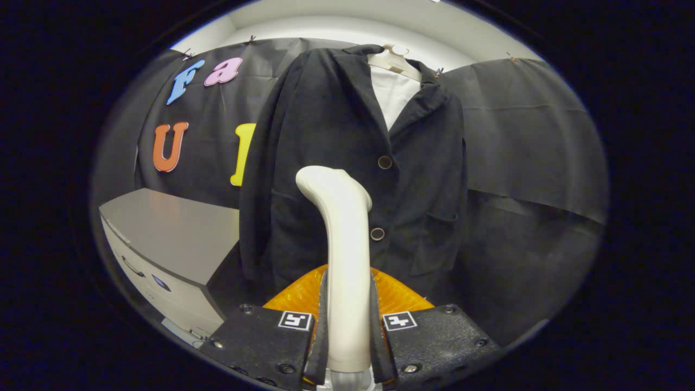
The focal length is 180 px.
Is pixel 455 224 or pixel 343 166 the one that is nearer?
pixel 343 166

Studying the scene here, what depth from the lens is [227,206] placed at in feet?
2.08

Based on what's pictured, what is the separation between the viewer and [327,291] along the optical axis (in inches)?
3.85

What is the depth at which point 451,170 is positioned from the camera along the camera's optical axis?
29.5 centimetres

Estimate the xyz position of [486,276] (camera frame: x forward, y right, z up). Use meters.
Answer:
(0.418, 0.476, -0.317)

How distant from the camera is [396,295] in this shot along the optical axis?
0.296ft

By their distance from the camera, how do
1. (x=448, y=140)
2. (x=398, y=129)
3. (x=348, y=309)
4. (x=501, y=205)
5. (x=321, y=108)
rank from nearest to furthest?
(x=348, y=309) < (x=321, y=108) < (x=398, y=129) < (x=448, y=140) < (x=501, y=205)

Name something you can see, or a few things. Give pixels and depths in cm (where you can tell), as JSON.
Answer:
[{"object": "white garment", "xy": [391, 92], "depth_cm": 25.6}, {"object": "grey cabinet", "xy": [174, 239]}, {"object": "pale hanger", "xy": [395, 61]}, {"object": "cream-white plastic garment steamer", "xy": [342, 260]}, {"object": "dark buttoned jacket", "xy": [326, 162], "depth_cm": 23.9}]

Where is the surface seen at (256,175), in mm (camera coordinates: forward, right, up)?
(246, -152, 42)

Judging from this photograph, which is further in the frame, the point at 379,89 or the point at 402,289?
the point at 379,89

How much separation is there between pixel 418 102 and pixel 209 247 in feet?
1.57

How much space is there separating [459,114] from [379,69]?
0.22 m

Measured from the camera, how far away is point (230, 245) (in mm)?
252

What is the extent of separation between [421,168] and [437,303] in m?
0.76

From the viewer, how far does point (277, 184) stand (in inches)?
9.03

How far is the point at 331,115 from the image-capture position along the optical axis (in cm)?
23.2

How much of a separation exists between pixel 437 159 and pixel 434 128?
7.1 centimetres

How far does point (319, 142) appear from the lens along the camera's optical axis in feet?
0.77
